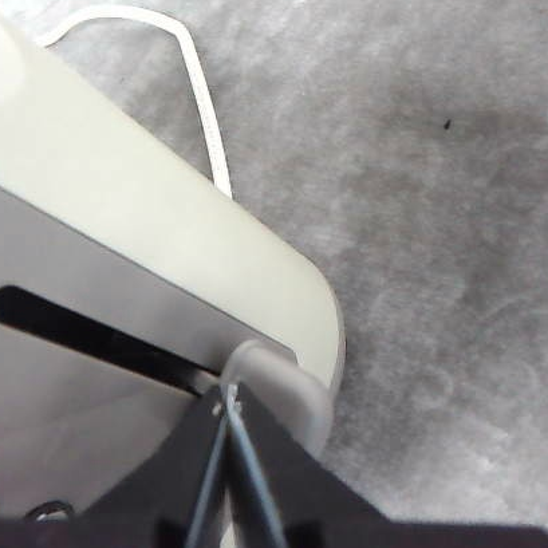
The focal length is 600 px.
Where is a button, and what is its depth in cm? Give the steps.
Position in the image: (275, 385)
Opposite edges: (233, 352), (329, 427)
Apparent size = √((329 − 233)² + (427 − 352)²) = 122 px
Actual size ≈ 2.8 cm
Distance = focal length × actual size / apparent size = 600 × 2.8 / 122 = 13.8 cm
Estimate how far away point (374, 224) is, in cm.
22.1
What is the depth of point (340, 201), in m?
0.233
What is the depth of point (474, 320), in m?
0.188
